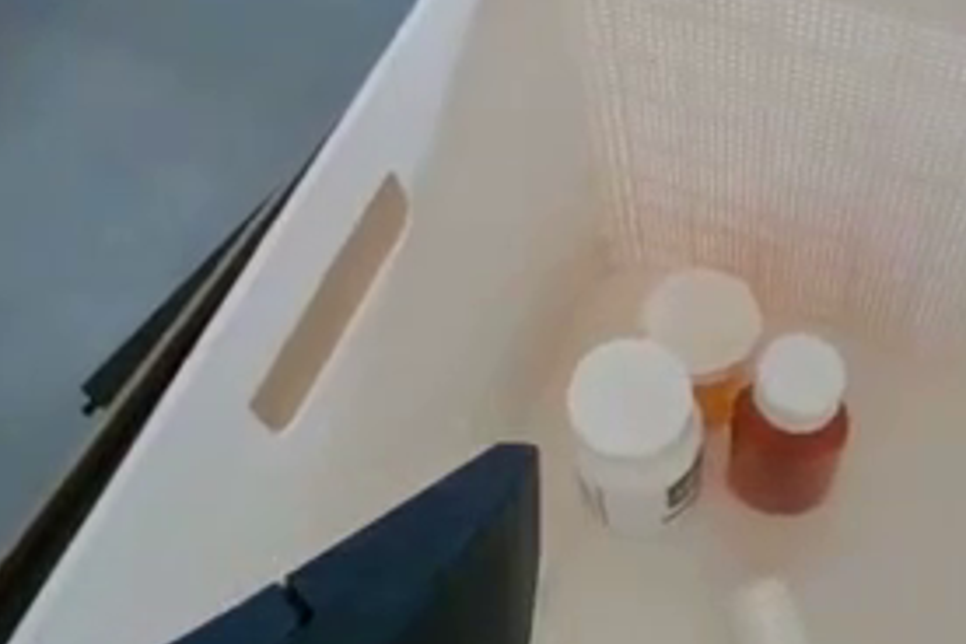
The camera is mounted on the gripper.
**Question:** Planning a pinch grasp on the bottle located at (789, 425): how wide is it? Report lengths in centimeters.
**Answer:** 4.1 cm

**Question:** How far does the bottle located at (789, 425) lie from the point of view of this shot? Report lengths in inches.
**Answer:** 15.1 in

